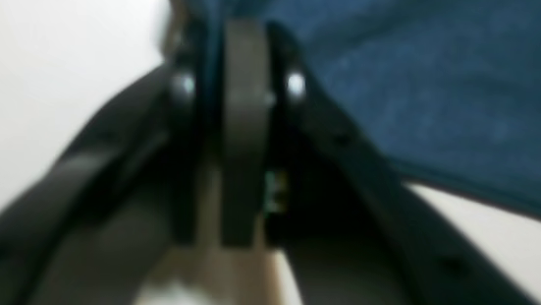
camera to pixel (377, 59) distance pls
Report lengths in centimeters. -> Around 14.0 centimeters
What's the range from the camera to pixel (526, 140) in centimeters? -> Around 15.4 centimeters
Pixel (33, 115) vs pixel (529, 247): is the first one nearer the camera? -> Yes
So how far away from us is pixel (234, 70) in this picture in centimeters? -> Around 10.0 centimeters
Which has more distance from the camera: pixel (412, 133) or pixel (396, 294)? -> Pixel (412, 133)
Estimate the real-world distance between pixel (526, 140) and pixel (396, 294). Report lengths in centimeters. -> Around 10.4 centimeters
